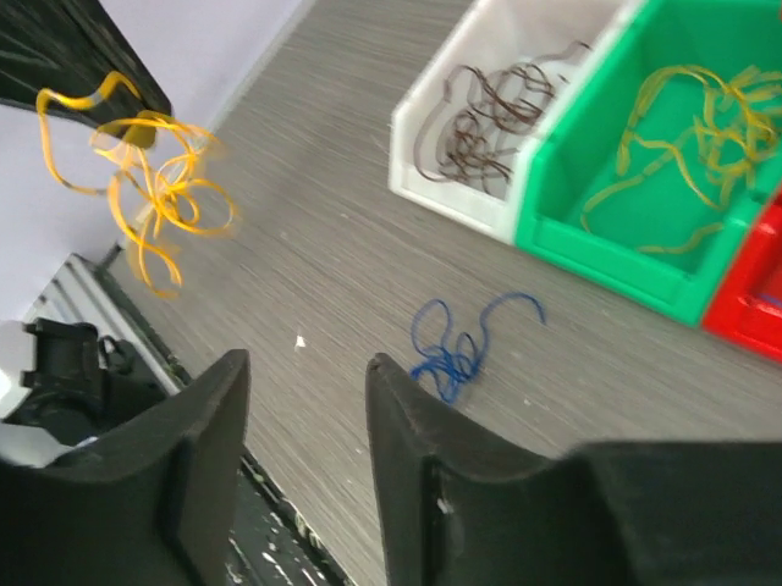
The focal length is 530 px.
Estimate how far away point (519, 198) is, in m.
0.349
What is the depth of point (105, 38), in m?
0.167
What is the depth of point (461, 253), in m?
0.421
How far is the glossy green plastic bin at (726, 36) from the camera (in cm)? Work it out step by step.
True size ≈ 12.3 cm
Opposite edges: (591, 80), (771, 195)
Apparent size = sqrt((771 - 591)^2 + (195 - 80)^2) = 214 px
Depth = focal length * true size / apparent size = 530 * 12.3 / 214 = 30.5 cm
